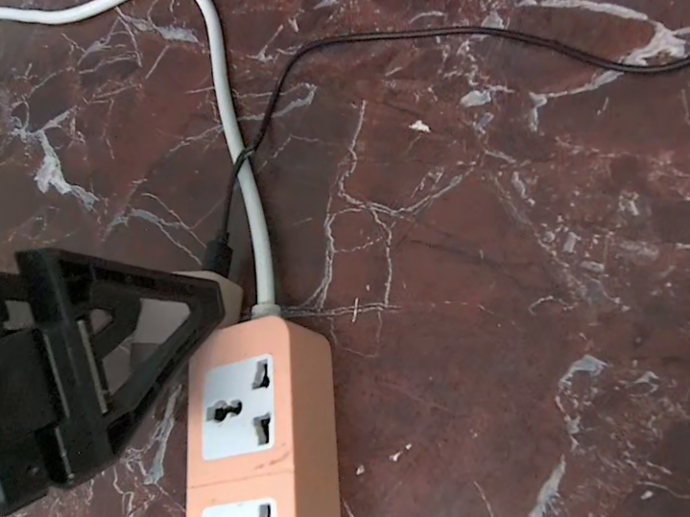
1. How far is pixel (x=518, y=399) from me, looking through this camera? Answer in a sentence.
Measured from the camera, pixel (x=518, y=399) is 8.8 in away.
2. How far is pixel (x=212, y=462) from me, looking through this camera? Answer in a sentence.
Measured from the camera, pixel (x=212, y=462) is 9.6 in away.
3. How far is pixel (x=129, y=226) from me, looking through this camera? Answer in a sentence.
Measured from the camera, pixel (x=129, y=226) is 14.2 in away.
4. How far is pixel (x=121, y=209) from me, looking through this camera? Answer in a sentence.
Measured from the camera, pixel (x=121, y=209) is 14.5 in away.
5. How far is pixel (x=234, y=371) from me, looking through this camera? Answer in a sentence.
Measured from the camera, pixel (x=234, y=371) is 9.9 in away.
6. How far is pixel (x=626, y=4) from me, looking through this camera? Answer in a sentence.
Measured from the camera, pixel (x=626, y=4) is 9.9 in away.
